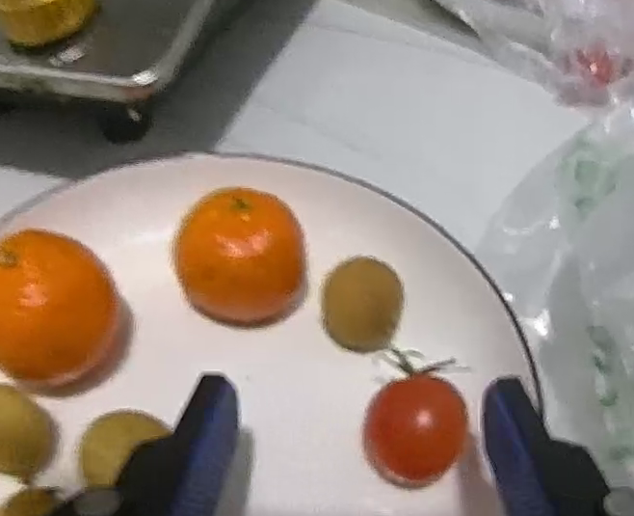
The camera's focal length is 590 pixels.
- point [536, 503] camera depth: 0.083 m
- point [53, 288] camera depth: 0.144 m
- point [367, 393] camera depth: 0.169 m
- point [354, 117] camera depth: 0.287 m
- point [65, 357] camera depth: 0.147 m
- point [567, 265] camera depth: 0.201 m
